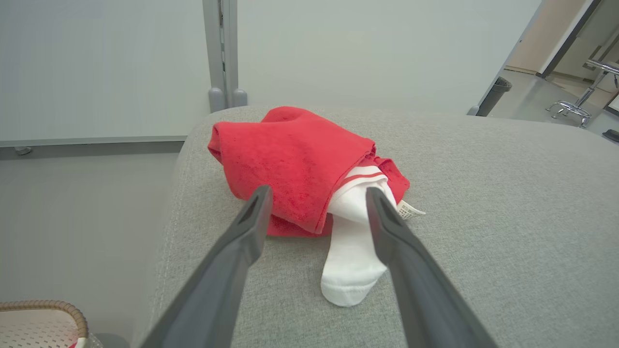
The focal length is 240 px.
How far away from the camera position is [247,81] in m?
0.687

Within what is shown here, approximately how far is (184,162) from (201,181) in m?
0.065

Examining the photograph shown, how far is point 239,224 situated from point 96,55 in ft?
2.400

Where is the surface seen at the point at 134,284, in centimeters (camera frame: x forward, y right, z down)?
(48.9, -36.7, 23.6)

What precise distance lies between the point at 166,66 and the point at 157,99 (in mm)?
100

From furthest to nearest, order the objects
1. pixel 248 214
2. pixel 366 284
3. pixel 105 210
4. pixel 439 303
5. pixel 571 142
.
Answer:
pixel 105 210 > pixel 571 142 > pixel 366 284 > pixel 248 214 > pixel 439 303

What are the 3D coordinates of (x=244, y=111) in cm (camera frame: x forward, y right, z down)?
(40.1, -10.8, -10.4)

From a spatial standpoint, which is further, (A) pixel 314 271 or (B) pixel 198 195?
(B) pixel 198 195

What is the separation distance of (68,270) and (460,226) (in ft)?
2.423

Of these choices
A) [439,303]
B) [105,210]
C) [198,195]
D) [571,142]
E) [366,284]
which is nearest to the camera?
[439,303]

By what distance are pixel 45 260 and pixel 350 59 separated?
926 millimetres

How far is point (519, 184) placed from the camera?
0.331 meters

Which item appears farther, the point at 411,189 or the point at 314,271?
the point at 411,189

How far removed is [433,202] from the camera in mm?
276

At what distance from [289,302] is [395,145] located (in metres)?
0.273

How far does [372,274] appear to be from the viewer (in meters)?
0.179

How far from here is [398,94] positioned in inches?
33.82

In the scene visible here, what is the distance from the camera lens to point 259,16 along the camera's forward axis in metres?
0.589

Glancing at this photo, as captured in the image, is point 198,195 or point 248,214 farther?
point 198,195

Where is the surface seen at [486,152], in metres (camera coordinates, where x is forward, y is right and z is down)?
(0.390, 0.297, -0.035)

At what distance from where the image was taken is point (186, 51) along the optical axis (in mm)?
599

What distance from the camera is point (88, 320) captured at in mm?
429

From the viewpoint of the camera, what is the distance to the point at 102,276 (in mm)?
491
